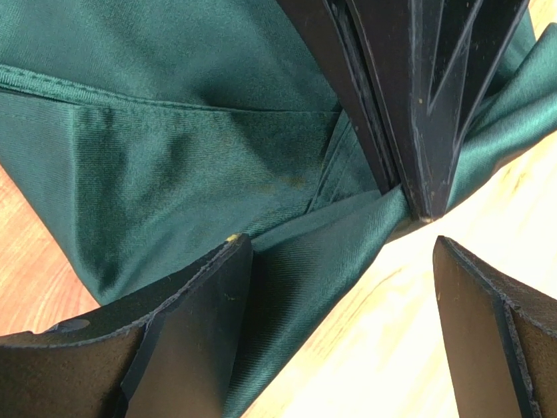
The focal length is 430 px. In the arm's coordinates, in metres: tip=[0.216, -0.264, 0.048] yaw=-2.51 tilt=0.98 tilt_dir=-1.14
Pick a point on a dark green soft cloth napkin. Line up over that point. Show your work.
Dark green soft cloth napkin: pixel (138, 85)
Where the gripper would land: (341, 249)
Error right in the picture ≈ -0.073 m
Error up in the picture ≈ 0.062 m
Picture right, in the arm's axes = (cos(yaw), sin(yaw)) = (cos(-2.51), sin(-2.51)) = (-0.807, -0.590)
Picture up, in the arm's axes = (-sin(yaw), cos(yaw)) = (0.590, -0.807)
Move = error right · picture right + error up · picture up = -0.073 · (-0.807, -0.590) + 0.062 · (0.590, -0.807) = (0.095, -0.007) m
New position = tip + move = (0.216, -0.264) + (0.095, -0.007) = (0.311, -0.271) m
Length of the move = √(0.095² + (-0.007)²) = 0.095 m
Lined up already (within 0.02 m)? 0.095 ≥ 0.02, so no
